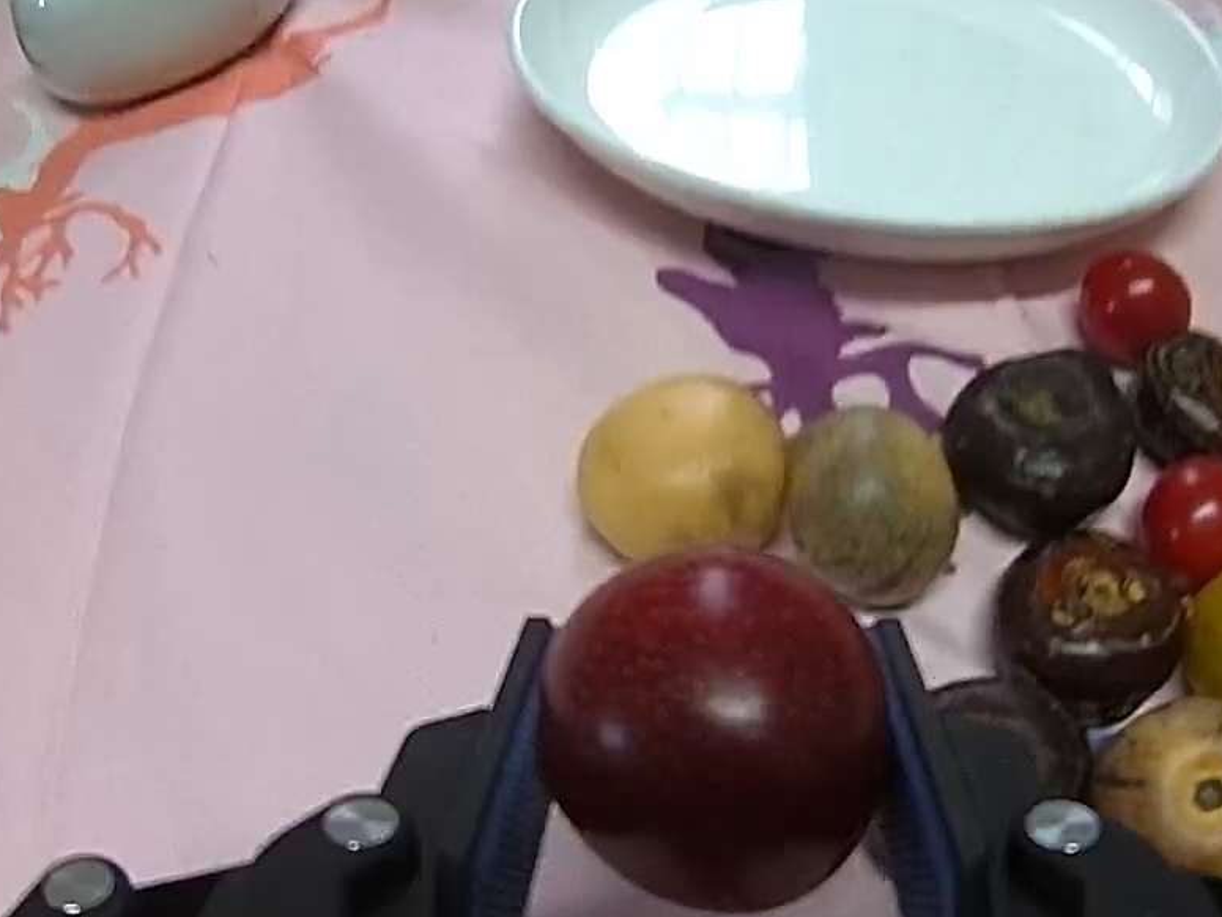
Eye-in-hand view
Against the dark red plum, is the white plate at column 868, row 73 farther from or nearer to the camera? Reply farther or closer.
Farther
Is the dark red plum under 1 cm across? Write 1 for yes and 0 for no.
0
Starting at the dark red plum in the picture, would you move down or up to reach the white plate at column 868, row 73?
Up
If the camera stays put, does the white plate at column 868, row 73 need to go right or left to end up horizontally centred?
Left
